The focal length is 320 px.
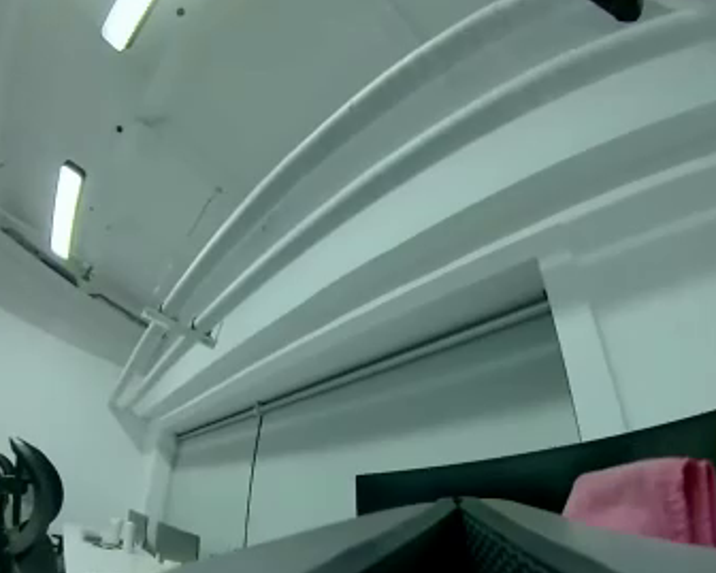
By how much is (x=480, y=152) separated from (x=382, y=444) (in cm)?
111.4

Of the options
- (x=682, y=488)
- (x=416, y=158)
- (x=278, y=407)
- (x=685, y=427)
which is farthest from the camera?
(x=278, y=407)

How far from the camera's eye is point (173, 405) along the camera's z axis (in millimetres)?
2715

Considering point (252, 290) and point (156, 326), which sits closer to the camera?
point (252, 290)

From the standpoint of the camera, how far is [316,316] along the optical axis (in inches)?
57.28

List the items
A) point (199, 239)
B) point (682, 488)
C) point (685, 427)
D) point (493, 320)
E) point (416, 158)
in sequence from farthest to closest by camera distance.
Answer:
point (199, 239) > point (493, 320) > point (416, 158) > point (685, 427) > point (682, 488)

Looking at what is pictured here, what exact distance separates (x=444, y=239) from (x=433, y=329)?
1.035 feet

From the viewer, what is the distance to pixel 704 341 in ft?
1.293

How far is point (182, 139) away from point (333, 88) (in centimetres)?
111.0

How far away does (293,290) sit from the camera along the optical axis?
1540 millimetres

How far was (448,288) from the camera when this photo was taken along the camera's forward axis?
0.976 m

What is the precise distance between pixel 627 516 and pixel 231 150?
2.536m

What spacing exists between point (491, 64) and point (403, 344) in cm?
138.6

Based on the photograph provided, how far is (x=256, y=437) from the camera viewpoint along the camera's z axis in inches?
71.45

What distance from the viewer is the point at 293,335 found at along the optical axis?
1594 mm

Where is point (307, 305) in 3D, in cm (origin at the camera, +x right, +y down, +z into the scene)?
(-21.6, 8.0, 142.2)

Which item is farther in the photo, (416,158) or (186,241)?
(186,241)

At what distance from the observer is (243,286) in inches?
55.73

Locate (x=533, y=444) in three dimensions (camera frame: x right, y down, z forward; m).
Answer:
(0.458, 0.422, 0.700)

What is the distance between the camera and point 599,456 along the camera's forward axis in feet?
0.773

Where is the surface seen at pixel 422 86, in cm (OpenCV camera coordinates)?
(13.1, -48.6, 72.1)

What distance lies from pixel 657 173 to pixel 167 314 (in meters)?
2.149

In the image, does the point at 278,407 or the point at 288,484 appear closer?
the point at 288,484
